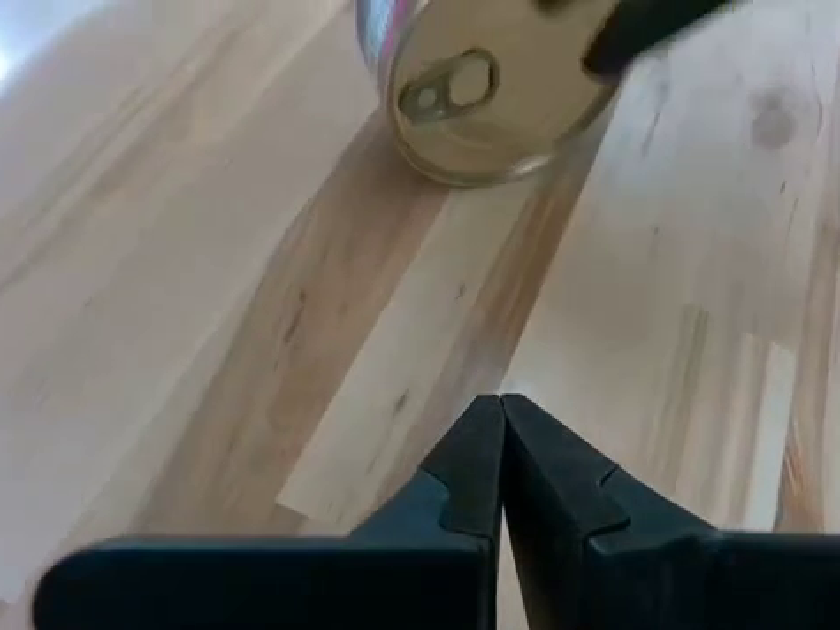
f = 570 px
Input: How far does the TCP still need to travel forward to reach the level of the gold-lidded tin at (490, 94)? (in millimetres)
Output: About 107 mm along the axis.
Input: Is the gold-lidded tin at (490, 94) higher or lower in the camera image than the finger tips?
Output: The gold-lidded tin at (490, 94) is higher in the camera image.
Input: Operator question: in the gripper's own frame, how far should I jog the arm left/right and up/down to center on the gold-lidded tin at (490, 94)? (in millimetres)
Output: Move 2 mm right and 62 mm up.
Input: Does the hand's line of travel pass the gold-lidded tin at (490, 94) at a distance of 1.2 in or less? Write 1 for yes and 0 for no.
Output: 0
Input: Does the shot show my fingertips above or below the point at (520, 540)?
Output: The fingertips appear above the point at (520, 540) in the shot.
